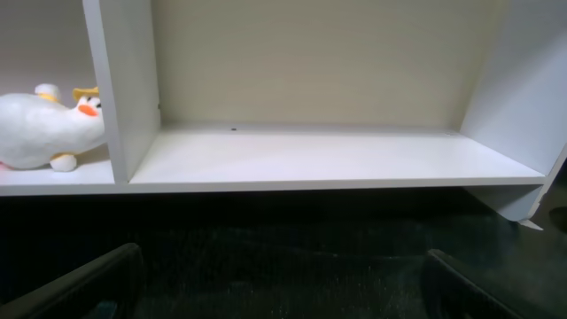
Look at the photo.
Relative to my fingertips, how far to the side is the goose?
[1] 0.234 metres to the right
[2] 0.234 metres to the left
Answer:
2
How far forward of the tool tip is the goose, along the tool axis?
[1] 0.184 metres
[2] 0.129 metres
[3] 0.090 metres
[4] 0.262 metres
Answer:
1
